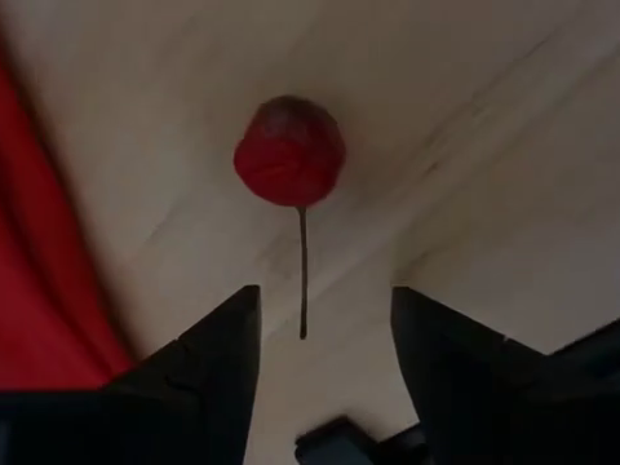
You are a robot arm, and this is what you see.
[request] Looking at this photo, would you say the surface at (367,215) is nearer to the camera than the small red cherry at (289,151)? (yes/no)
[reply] no
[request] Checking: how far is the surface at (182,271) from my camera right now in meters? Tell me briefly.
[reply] 0.125 m from the camera.
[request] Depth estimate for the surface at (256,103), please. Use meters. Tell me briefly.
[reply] Estimated at 0.098 m.
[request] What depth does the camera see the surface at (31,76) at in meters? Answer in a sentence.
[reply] It's roughly 0.101 m from the lens.
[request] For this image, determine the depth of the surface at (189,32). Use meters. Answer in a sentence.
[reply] Its depth is about 0.092 m.
